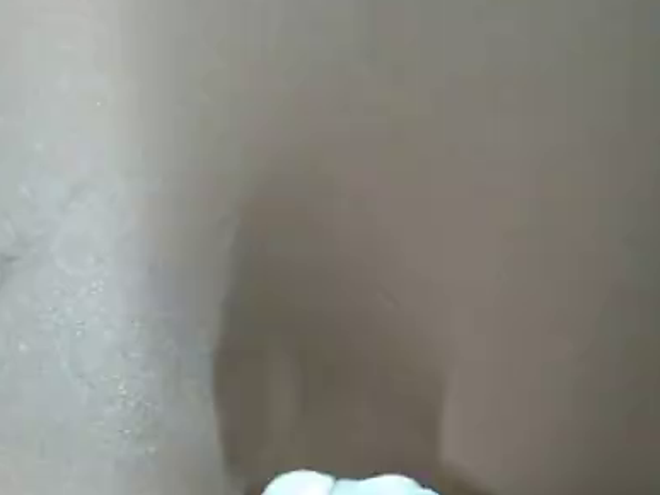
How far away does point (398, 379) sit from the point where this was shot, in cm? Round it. 14 centimetres.
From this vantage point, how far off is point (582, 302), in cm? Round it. 13 centimetres.
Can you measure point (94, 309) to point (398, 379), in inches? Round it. 3 inches.
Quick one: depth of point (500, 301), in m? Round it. 0.13 metres.
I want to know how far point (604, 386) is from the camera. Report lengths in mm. 134 millimetres.
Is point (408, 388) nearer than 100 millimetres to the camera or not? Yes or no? No.
